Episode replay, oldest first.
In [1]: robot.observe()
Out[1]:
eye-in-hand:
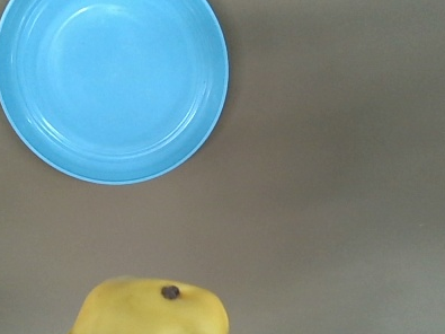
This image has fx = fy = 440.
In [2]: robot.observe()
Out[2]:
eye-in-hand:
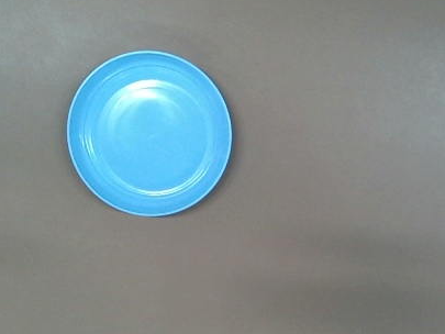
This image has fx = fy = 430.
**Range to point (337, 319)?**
Approximately 0.567 metres

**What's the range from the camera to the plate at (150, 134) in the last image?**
Approximately 0.536 metres

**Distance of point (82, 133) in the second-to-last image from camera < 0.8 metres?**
Yes

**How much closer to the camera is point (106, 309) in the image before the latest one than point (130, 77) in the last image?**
0.381 metres

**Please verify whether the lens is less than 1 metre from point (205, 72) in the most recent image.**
Yes

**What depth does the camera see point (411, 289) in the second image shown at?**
Approximately 0.565 metres

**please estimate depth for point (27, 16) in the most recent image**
Approximately 0.524 metres

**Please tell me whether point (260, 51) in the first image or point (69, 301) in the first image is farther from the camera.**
Point (69, 301) in the first image

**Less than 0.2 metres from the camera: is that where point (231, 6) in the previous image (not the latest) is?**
No

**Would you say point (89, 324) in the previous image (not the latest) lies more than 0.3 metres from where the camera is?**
No

